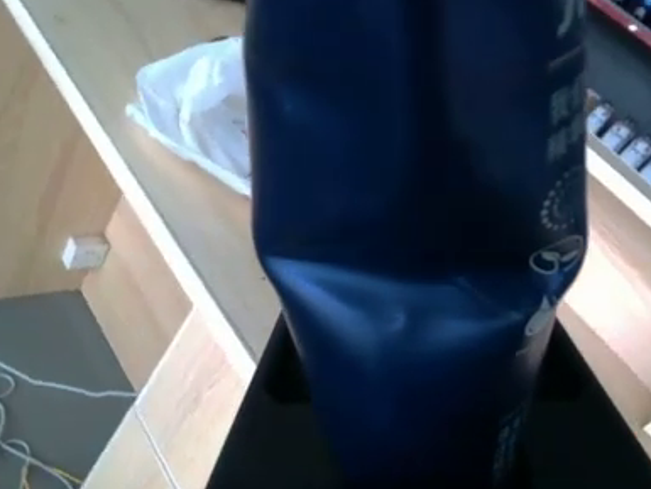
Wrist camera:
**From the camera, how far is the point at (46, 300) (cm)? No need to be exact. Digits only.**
153

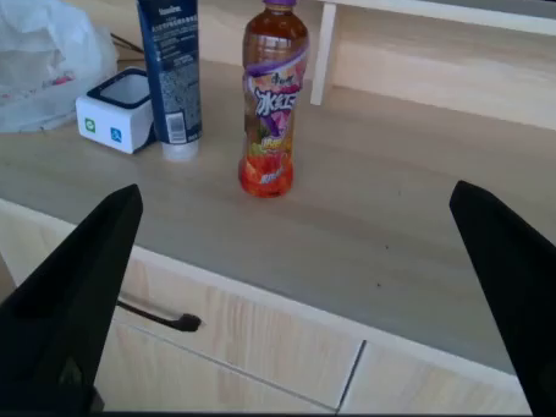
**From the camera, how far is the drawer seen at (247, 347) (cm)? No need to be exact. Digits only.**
40

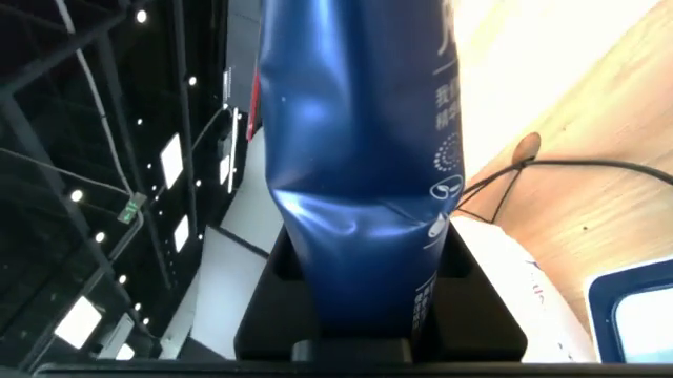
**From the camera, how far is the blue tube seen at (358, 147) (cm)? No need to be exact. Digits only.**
5

